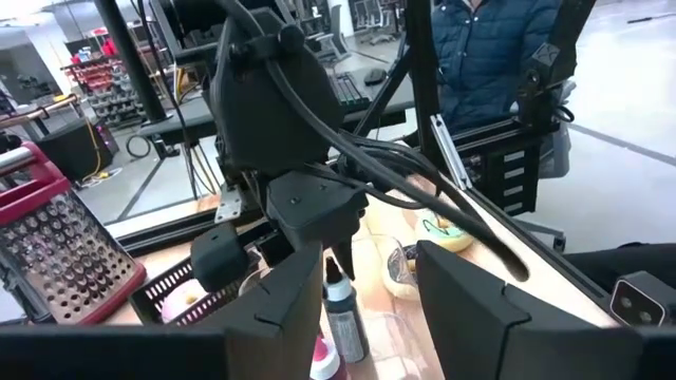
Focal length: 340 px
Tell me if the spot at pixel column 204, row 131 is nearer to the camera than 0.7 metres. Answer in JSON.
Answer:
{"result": false}
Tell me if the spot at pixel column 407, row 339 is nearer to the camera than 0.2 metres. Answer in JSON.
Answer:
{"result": false}
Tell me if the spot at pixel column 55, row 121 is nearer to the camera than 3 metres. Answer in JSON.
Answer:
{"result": false}
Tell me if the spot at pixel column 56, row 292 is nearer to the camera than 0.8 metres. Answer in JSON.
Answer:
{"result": true}
